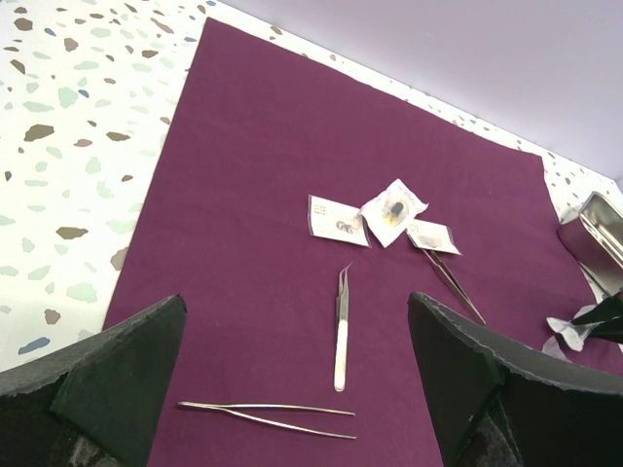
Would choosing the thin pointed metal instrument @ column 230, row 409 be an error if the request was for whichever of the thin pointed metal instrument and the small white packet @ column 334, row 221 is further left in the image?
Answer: No
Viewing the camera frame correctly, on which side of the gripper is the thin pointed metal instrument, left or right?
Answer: Left
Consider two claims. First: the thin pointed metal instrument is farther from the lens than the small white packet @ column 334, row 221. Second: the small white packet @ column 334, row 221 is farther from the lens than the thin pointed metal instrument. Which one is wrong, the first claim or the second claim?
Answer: The first claim
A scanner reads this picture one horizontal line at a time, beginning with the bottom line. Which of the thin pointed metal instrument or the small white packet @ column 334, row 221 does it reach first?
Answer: The thin pointed metal instrument
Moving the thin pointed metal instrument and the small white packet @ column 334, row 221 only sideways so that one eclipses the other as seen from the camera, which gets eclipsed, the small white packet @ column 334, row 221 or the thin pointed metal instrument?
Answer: The small white packet
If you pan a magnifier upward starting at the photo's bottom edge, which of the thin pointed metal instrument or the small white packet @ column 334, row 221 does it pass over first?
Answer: The thin pointed metal instrument
